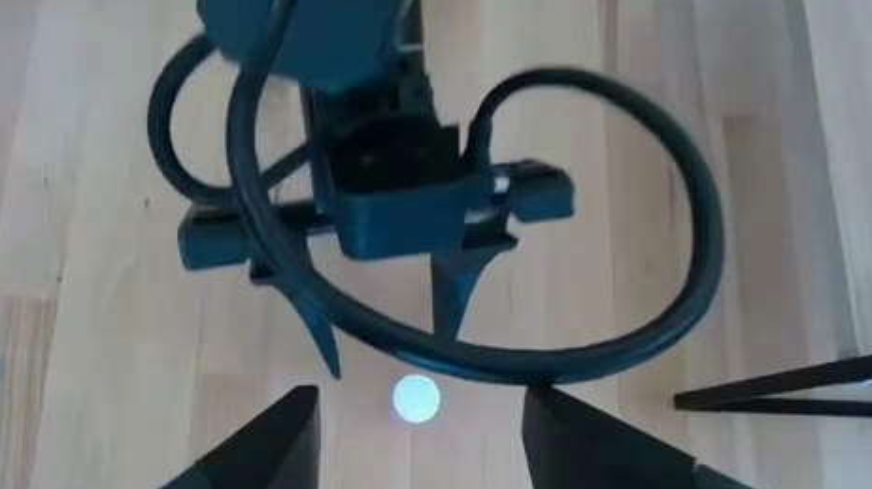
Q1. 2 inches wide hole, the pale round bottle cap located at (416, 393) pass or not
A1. yes

